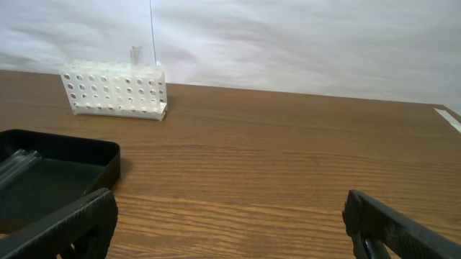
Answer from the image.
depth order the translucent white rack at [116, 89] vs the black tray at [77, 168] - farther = translucent white rack
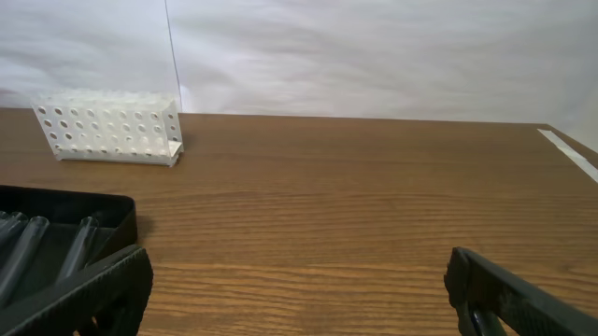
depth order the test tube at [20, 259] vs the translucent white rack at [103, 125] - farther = translucent white rack
